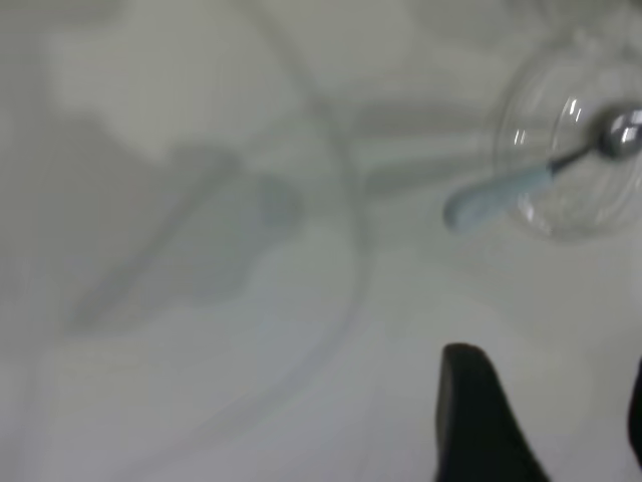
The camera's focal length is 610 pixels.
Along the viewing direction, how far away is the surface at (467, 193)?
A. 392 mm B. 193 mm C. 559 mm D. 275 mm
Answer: D
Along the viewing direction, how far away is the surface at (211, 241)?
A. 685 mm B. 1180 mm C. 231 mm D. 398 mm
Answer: C
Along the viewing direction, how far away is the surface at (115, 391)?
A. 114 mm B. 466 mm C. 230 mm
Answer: C
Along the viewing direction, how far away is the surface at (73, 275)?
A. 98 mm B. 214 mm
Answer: B
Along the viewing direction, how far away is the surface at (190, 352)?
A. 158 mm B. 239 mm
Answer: B
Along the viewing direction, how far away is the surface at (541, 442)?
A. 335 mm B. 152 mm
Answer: A
